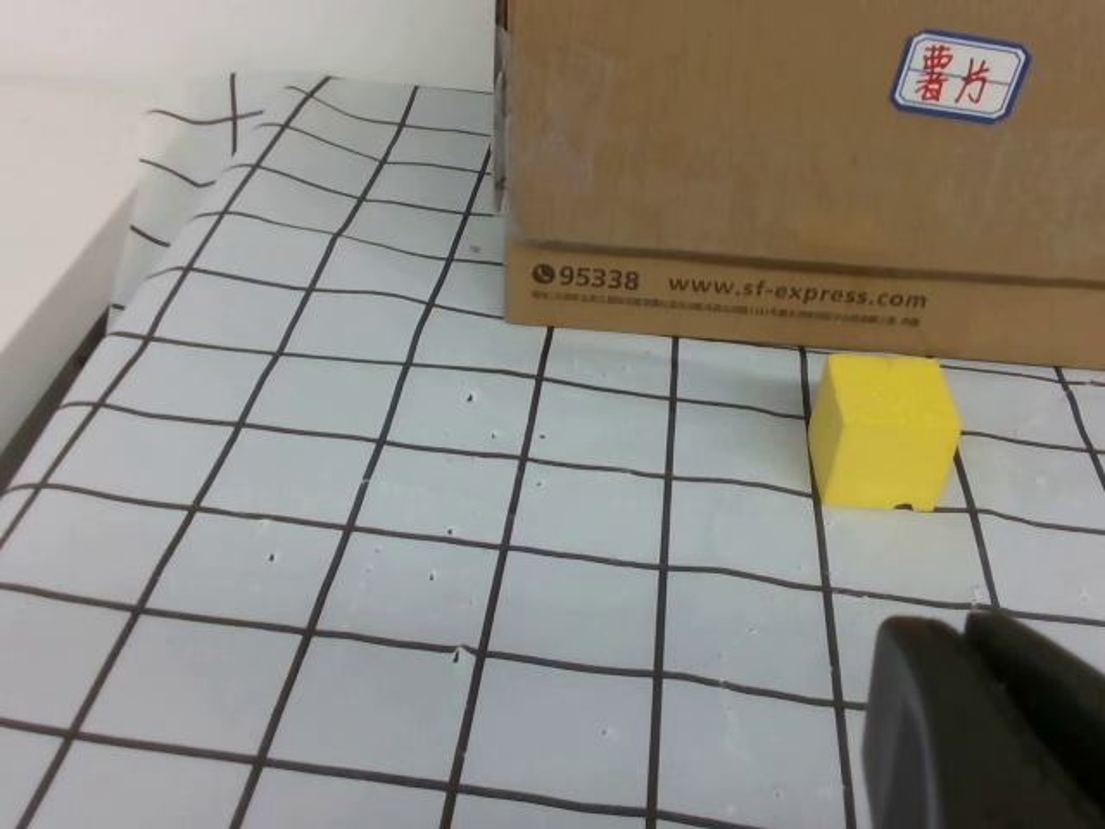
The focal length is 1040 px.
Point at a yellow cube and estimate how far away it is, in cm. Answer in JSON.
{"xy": [884, 423], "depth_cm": 31.0}
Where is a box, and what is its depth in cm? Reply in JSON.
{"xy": [838, 173], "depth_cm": 34.6}
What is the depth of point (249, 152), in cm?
48.7
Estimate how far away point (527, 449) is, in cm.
34.5
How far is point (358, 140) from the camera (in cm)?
51.2
